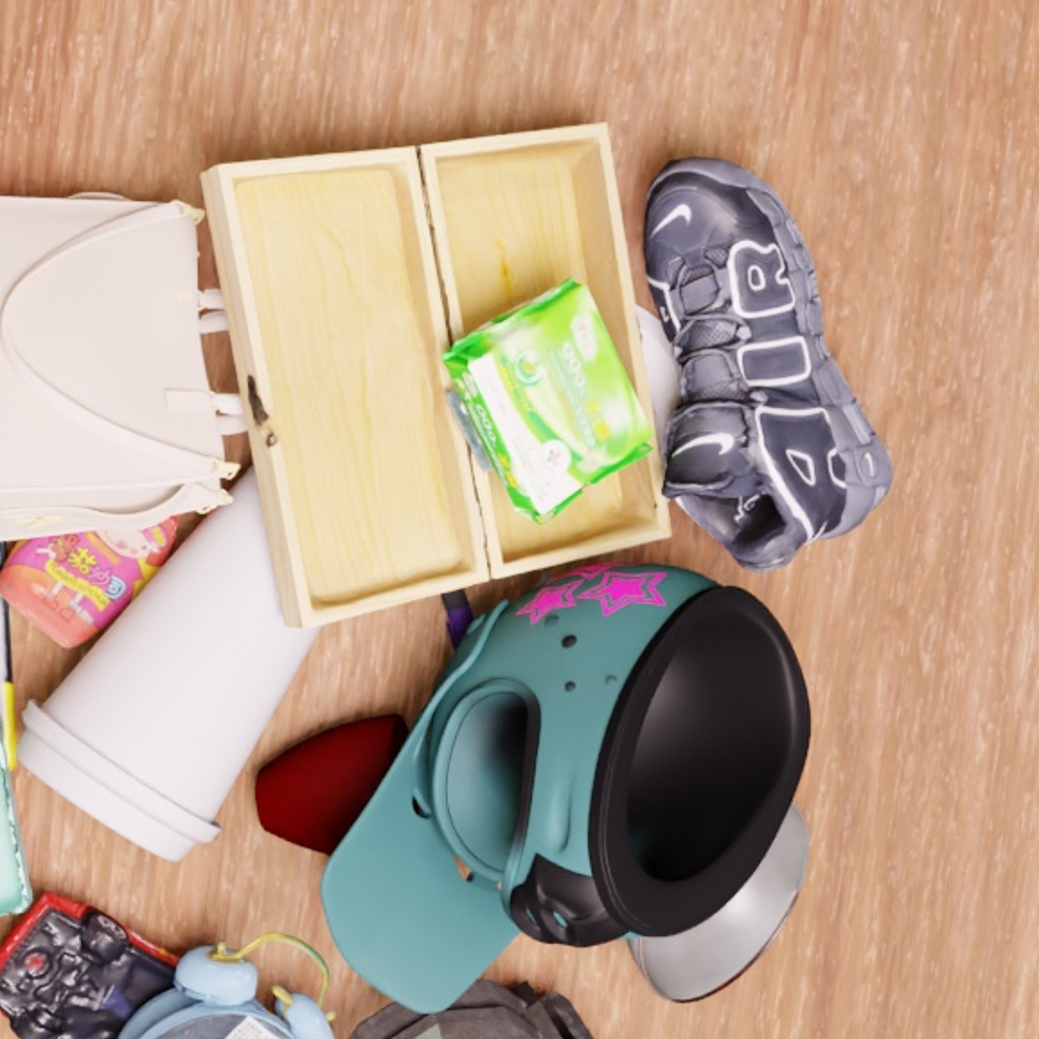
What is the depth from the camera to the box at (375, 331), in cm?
93.3
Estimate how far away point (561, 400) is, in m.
0.906
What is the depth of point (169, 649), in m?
0.884
